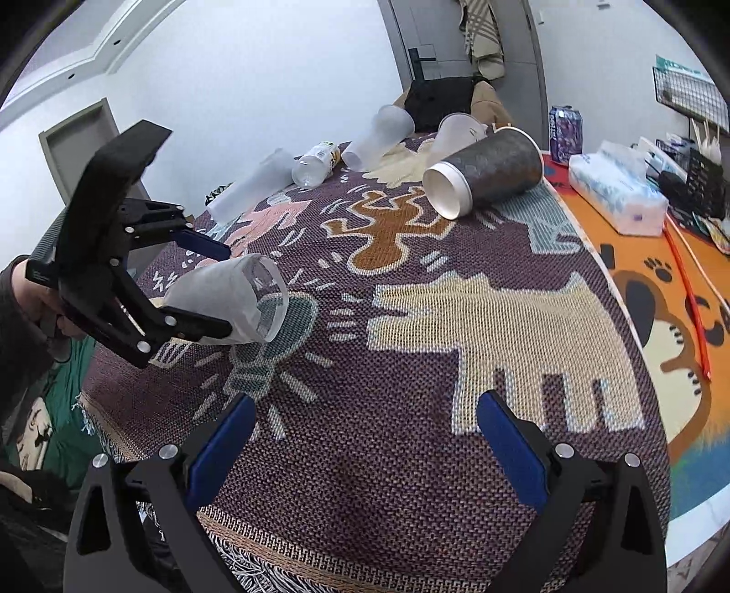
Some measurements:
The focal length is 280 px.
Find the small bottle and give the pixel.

(317, 164)

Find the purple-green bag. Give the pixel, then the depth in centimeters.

No purple-green bag in view, so I can't say.

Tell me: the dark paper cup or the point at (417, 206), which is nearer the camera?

I'd say the dark paper cup.

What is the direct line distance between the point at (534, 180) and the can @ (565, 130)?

21 cm

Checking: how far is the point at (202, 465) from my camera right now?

The camera is 6 cm from the point at (202, 465).

